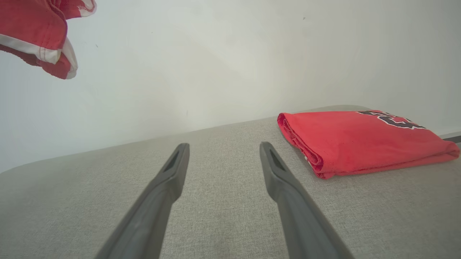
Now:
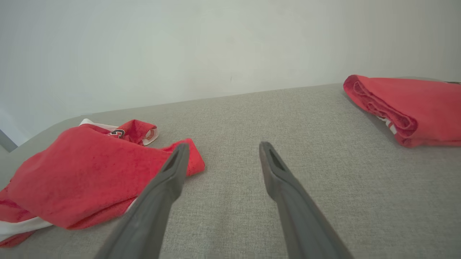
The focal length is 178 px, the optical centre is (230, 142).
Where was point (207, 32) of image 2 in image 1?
[158, 74]
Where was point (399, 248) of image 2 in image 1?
out of view
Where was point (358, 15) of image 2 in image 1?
[290, 56]
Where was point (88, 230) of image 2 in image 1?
out of view
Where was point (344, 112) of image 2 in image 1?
[276, 147]
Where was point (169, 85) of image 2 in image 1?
[124, 125]
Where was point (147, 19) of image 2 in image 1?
[97, 64]
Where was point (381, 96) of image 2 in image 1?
[301, 133]
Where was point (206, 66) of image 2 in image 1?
[161, 105]
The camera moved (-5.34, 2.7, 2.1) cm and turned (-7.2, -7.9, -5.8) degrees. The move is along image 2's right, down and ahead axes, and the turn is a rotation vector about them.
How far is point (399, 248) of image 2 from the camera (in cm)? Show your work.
Match in image 1: out of view, so can't triangulate
Depth ≈ 12.5 cm
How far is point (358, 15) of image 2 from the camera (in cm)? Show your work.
Match in image 1: (290, 56)
Lens distortion: too large to triangulate
Depth ≈ 42.3 cm
